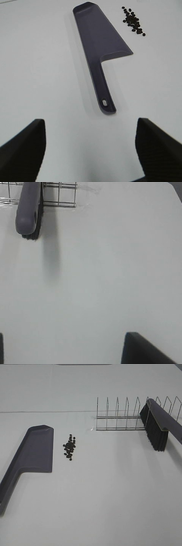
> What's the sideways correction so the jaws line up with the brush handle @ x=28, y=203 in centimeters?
left by 4.4
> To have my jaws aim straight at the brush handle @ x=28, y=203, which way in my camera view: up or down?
up
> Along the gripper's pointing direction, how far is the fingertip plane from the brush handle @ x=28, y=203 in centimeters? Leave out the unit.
29.4
